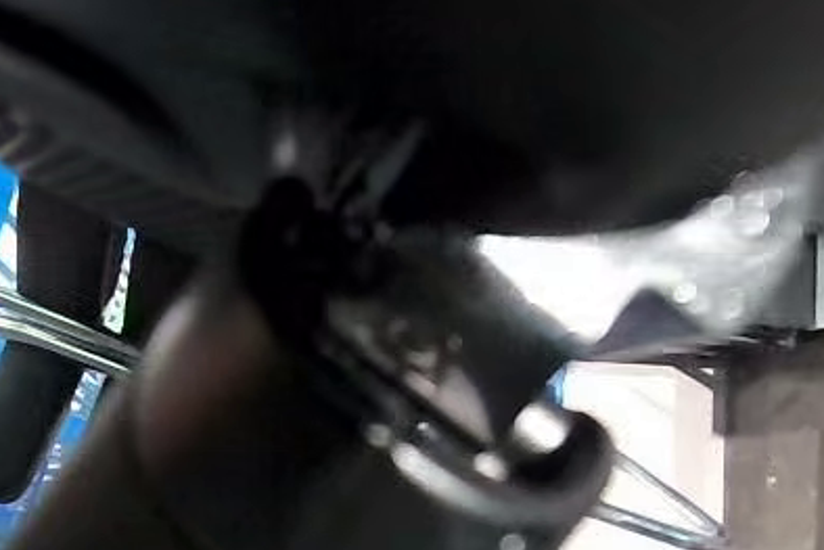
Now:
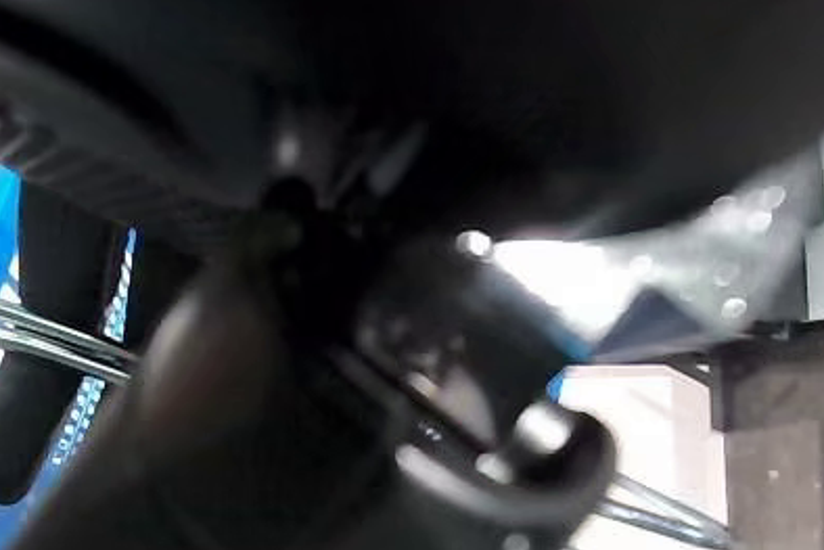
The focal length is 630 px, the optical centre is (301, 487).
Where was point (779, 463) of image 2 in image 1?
[777, 469]
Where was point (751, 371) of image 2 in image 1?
[755, 377]
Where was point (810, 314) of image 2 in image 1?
[817, 322]
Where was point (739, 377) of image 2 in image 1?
[742, 382]
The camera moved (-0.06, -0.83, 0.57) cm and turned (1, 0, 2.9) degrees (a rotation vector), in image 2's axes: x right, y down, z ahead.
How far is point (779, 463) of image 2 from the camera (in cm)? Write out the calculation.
Match in image 1: (777, 469)
Lens distortion: small
Corrected for the turn = (777, 469) rotated by (-1, 0, -2.9) degrees = (775, 456)
Parallax in y = 456 − 463 = -7 px, too small to triangulate
Estimated depth ≈ 88.8 cm
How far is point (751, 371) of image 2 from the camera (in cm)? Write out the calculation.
Match in image 1: (755, 377)
Lens distortion: small
Corrected for the turn = (755, 377) rotated by (-1, 0, -2.9) degrees = (748, 366)
Parallax in y = 366 − 371 = -5 px, too small to triangulate
Estimated depth ≈ 90.9 cm
